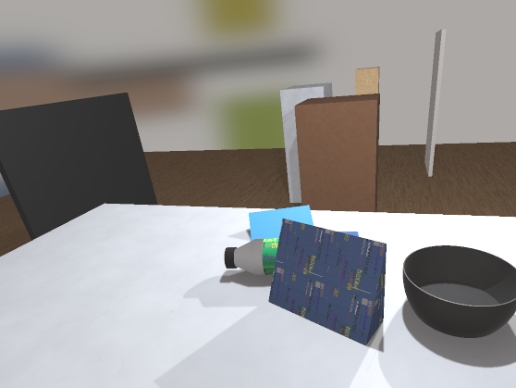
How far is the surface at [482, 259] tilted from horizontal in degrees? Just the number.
86
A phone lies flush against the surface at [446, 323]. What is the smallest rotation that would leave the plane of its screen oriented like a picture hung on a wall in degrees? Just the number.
16
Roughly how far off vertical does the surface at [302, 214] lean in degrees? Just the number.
59
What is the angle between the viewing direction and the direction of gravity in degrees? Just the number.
70
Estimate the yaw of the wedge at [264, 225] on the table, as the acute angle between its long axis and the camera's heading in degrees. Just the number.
90
